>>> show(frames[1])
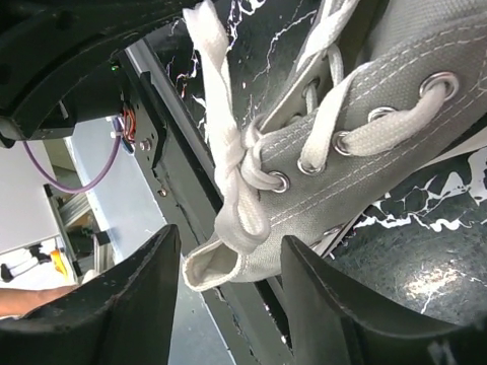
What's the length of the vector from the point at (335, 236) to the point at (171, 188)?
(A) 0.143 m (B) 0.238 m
(B)
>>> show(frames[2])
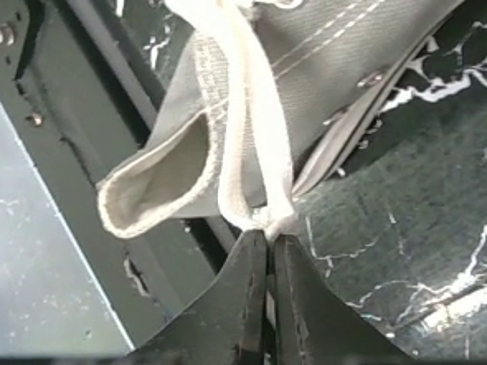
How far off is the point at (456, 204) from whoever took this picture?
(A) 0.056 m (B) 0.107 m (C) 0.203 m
(C)
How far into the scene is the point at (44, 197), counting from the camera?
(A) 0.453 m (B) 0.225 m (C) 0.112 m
(A)
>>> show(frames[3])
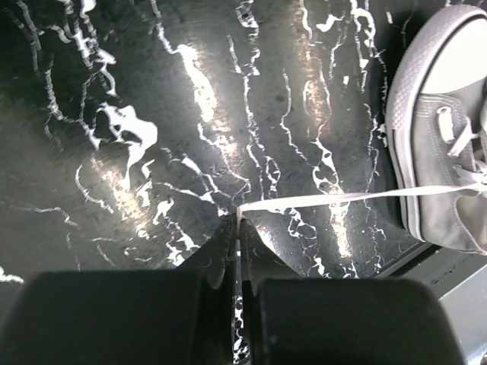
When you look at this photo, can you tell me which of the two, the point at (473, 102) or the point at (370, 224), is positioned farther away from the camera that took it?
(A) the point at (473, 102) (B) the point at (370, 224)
(B)
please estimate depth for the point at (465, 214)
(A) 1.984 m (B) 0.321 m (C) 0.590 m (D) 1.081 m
(B)
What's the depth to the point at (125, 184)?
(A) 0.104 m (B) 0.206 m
(B)
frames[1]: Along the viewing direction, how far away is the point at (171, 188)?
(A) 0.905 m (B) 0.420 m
(B)
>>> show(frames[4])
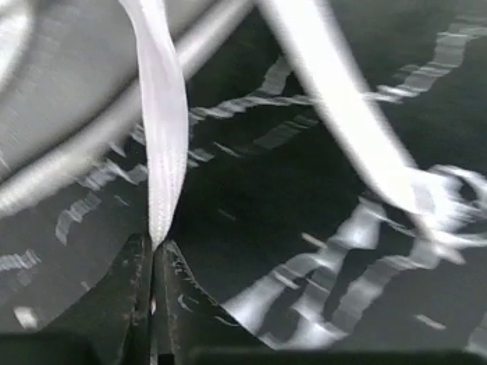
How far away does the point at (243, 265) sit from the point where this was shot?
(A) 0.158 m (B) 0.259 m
(A)
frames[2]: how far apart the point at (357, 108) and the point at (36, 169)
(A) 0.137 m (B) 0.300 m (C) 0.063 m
(B)
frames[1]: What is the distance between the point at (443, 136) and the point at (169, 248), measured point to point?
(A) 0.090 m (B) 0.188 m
(A)
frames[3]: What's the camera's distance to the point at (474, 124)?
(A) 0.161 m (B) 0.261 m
(B)
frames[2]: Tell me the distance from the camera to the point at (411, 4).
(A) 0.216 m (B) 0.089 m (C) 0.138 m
(C)
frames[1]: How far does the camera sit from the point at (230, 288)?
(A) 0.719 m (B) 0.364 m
(B)
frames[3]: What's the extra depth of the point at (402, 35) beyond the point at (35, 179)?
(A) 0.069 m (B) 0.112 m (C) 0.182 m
(A)
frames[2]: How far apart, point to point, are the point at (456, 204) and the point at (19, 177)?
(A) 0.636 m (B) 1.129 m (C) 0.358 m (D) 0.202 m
(C)
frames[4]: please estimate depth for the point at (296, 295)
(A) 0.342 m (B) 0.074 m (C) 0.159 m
(C)
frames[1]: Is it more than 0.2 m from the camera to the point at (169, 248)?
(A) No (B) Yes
(A)
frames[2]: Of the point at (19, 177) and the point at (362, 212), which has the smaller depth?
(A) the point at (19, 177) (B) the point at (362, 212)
(B)
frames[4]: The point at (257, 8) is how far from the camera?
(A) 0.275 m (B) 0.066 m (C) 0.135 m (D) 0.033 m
(C)
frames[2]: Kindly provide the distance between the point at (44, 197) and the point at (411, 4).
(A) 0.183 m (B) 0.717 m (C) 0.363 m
(C)
